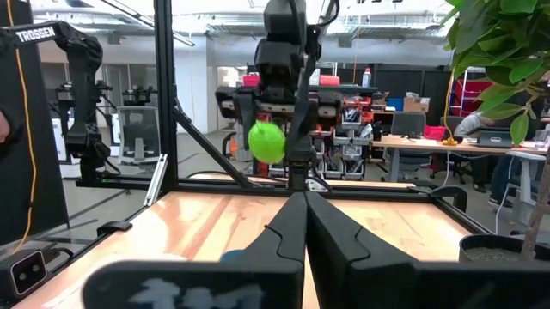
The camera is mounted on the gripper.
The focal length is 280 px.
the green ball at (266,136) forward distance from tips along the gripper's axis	237 millimeters.
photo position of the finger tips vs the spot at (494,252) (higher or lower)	Higher.
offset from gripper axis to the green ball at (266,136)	23 millimeters to the left, then 42 millimeters down.
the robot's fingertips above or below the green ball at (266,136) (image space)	Below.
